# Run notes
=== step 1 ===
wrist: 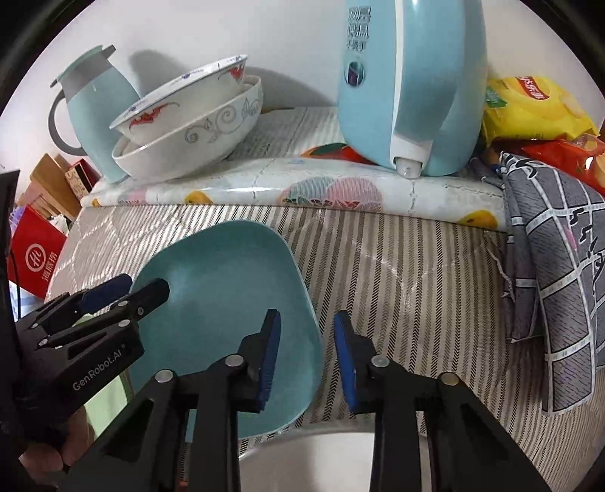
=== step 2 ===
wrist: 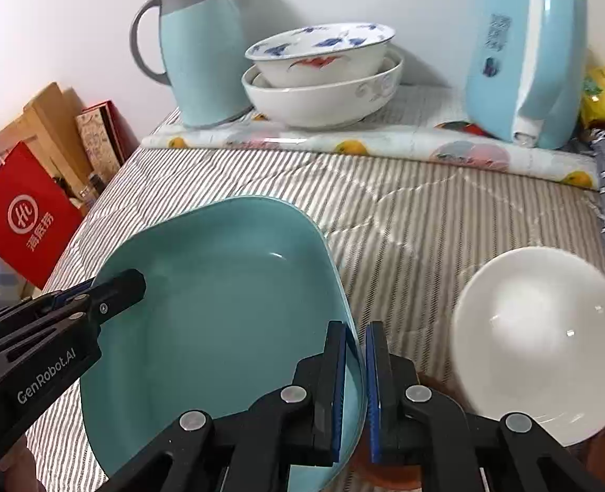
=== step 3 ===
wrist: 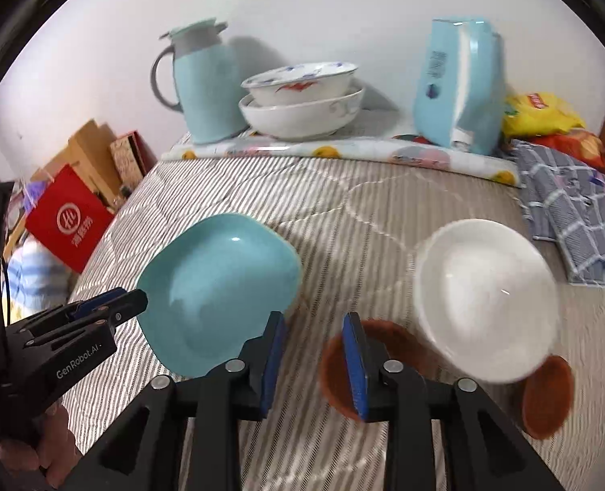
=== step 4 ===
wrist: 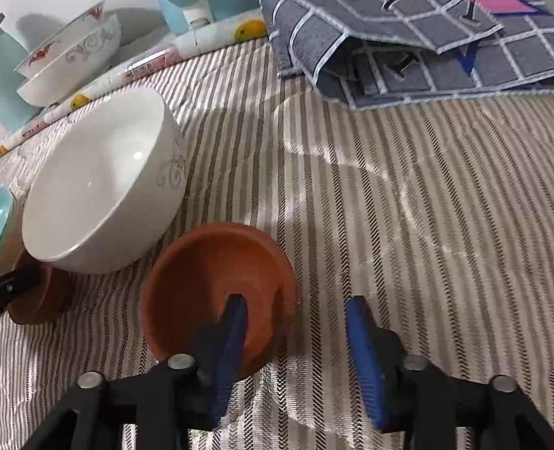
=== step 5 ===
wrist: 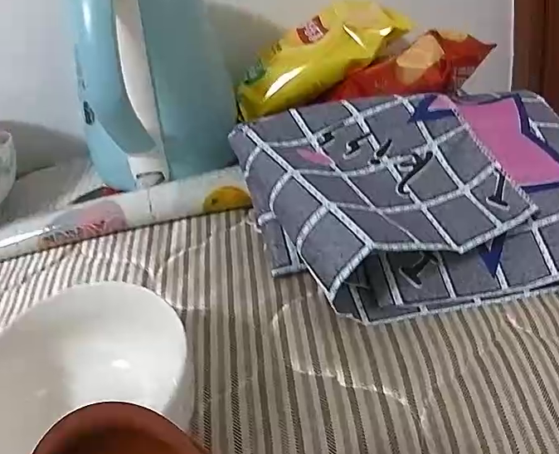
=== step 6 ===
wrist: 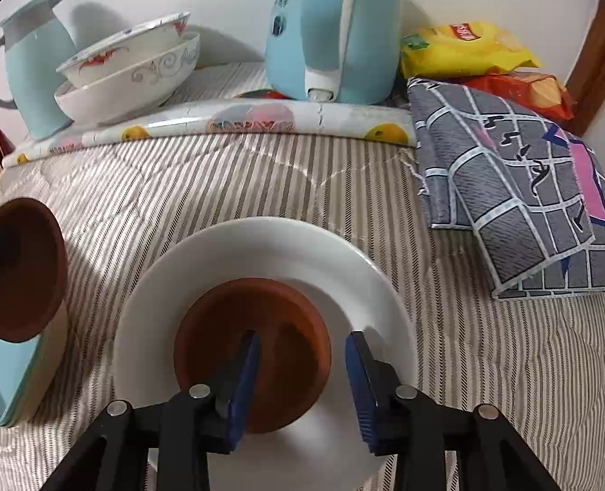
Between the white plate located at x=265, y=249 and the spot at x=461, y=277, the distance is 141 mm.
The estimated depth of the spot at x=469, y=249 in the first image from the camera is 153 mm.
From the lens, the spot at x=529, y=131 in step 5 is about 368 mm away.
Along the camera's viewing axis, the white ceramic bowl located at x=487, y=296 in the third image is 164 mm out.
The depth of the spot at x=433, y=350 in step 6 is 151 mm.
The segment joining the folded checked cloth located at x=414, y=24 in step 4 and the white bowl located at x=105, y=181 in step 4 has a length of 260 mm.
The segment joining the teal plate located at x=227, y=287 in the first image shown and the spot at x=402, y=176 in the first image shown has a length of 155 mm.
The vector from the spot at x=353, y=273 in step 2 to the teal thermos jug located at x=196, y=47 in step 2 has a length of 351 mm.
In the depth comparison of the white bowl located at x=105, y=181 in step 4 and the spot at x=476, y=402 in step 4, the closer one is the spot at x=476, y=402 in step 4.
